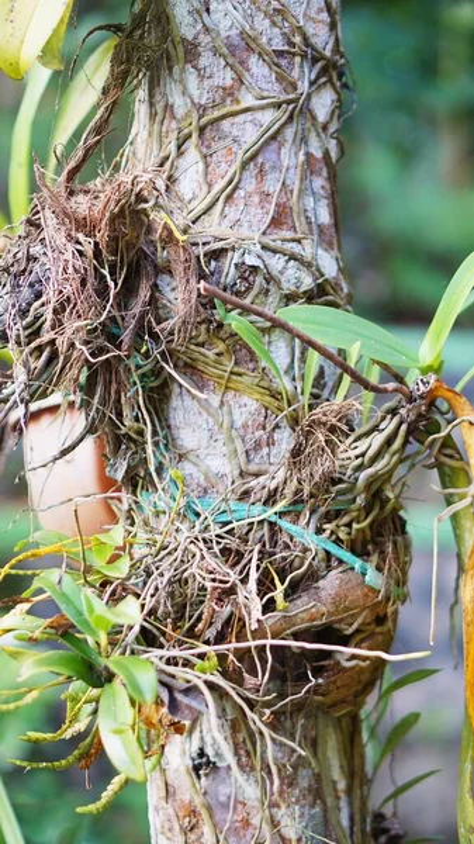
Based on the photo, the length of the twig at <301, 338> is estimated at 143 mm.
Physically, the dried grass clump at <318, 448> is about 68 mm in length.
Between the twig at <301, 338> and the terracotta pot, the nearer to the camera turns out to be the twig.
